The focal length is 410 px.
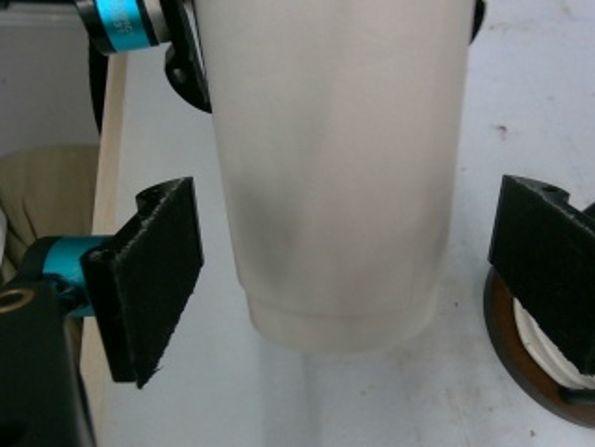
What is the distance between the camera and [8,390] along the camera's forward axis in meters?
0.051

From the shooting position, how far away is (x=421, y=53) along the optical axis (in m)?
0.082

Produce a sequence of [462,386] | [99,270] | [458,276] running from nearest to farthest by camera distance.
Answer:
1. [99,270]
2. [462,386]
3. [458,276]

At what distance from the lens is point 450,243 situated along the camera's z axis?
0.236 meters

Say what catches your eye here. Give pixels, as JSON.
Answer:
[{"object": "cup", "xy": [339, 168]}]

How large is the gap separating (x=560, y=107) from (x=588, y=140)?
0.112 feet

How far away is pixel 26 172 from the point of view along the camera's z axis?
336 millimetres

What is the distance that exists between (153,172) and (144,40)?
0.522 feet

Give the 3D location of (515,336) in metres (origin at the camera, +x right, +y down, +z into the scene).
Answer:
(0.111, 0.057, 0.199)

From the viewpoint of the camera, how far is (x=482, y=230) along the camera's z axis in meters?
0.241

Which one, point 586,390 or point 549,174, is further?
point 549,174

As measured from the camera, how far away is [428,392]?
196mm

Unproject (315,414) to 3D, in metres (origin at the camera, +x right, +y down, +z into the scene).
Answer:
(0.008, 0.089, 0.189)

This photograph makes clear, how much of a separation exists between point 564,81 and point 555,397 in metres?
0.250

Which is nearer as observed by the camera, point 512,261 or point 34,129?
point 512,261

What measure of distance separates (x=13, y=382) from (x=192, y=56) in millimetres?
78

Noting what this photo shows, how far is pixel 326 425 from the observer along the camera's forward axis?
187 mm

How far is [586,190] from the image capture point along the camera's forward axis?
260mm
